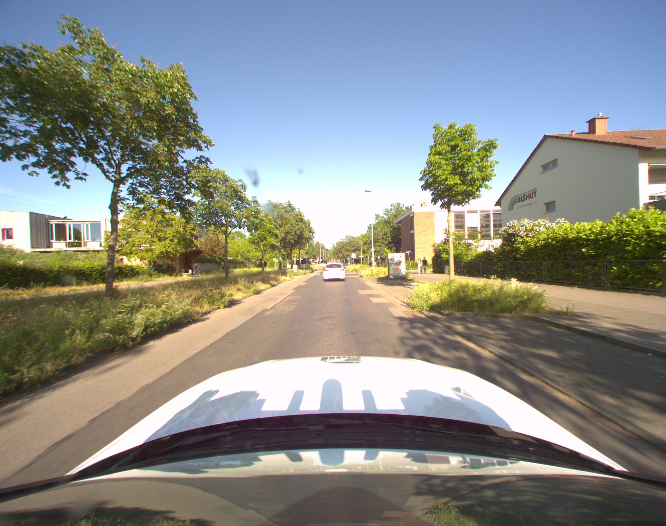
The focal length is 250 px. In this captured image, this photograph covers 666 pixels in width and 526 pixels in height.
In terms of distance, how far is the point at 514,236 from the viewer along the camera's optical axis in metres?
13.7

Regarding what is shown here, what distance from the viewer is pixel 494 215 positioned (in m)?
42.0

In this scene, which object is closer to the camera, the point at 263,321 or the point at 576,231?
the point at 263,321

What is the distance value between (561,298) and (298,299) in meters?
9.01

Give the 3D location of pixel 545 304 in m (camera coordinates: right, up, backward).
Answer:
(5.31, -1.07, -6.36)

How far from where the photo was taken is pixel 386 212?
6328 centimetres

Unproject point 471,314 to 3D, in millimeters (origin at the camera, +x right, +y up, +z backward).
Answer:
(3505, -1374, -6550)

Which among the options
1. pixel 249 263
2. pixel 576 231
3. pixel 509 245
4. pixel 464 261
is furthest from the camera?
pixel 249 263

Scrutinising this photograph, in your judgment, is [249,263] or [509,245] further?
[249,263]

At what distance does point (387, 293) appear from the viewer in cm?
1192

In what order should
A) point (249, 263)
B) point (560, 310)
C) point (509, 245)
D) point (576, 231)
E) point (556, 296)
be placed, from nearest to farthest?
1. point (560, 310)
2. point (556, 296)
3. point (576, 231)
4. point (509, 245)
5. point (249, 263)

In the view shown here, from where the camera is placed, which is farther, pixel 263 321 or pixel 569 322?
pixel 263 321

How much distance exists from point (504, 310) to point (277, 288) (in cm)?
1279

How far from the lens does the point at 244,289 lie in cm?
1316

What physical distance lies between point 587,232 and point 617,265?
150 cm

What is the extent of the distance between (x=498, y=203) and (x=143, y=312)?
2541cm

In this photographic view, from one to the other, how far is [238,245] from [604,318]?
172 feet

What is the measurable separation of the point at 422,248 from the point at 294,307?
36.7m

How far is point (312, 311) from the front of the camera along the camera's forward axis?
782 centimetres

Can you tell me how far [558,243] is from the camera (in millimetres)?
10663

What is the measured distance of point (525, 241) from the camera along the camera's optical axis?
12737 mm

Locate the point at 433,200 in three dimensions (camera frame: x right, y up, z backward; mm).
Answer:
(3517, 2237, -9190)

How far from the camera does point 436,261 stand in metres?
23.3
